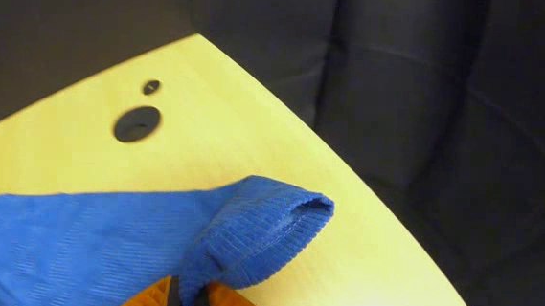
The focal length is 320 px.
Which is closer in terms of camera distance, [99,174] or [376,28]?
[99,174]

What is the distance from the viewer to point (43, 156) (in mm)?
257

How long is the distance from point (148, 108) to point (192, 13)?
18.1cm

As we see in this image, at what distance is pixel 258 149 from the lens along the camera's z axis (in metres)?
0.26

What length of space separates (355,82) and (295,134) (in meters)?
0.37

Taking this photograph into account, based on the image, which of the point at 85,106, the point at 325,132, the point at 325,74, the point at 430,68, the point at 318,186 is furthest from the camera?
the point at 325,132

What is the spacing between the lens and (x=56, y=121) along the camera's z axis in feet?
0.96

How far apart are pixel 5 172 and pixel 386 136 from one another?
65.5cm

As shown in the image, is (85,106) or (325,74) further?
(325,74)

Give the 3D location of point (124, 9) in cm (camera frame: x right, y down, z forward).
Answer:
(-16.9, -20.5, 30.5)

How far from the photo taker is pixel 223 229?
0.15m

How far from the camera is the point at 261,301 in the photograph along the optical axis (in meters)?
0.18

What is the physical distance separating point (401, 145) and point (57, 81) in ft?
2.06

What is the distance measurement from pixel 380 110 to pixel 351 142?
13.3cm

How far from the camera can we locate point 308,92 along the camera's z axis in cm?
67.9

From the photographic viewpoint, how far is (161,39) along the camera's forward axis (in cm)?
37.8

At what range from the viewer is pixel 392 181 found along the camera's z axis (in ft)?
2.23

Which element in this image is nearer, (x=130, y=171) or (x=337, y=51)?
(x=130, y=171)

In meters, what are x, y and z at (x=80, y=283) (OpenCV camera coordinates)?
(-0.134, 0.114, 0.176)

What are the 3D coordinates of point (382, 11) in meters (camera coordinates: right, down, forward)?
(0.205, -0.260, 0.447)

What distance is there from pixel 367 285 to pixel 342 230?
49mm

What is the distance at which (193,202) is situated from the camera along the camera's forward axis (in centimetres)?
22.7

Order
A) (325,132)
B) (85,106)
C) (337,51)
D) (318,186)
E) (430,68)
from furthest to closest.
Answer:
(325,132) → (337,51) → (430,68) → (85,106) → (318,186)
